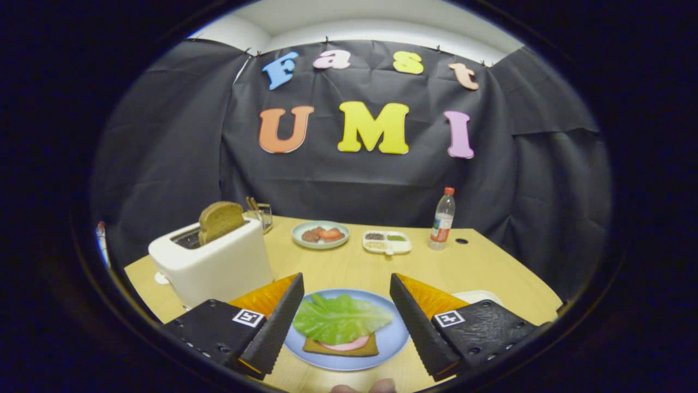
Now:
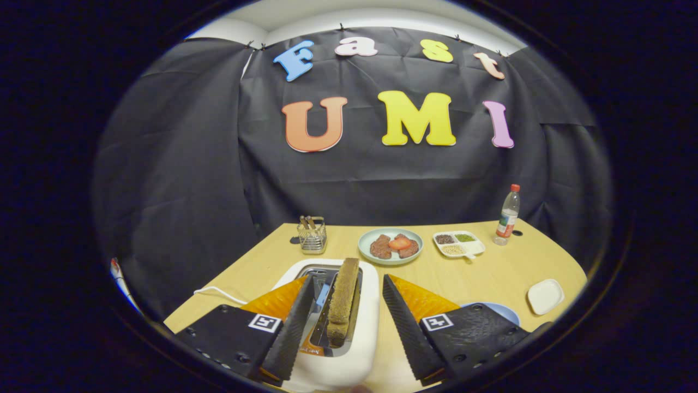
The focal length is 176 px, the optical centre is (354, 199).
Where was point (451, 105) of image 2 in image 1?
[408, 115]
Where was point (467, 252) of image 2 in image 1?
[389, 249]
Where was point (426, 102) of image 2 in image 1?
[383, 112]
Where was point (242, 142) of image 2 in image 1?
[224, 140]
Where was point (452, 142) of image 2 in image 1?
[404, 150]
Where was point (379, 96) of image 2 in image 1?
[341, 106]
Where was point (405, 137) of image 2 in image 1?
[359, 145]
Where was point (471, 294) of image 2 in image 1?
[374, 285]
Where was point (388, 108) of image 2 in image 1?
[346, 118]
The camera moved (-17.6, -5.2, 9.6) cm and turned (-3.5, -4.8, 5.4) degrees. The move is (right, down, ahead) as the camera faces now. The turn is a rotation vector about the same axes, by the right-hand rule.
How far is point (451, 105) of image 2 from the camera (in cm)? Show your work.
Same point in image 1: (408, 115)
Lens distortion: too large to triangulate
Depth: about 65.5 cm
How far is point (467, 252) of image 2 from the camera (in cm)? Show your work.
Same point in image 1: (389, 249)
Lens distortion: too large to triangulate
Depth: about 43.6 cm
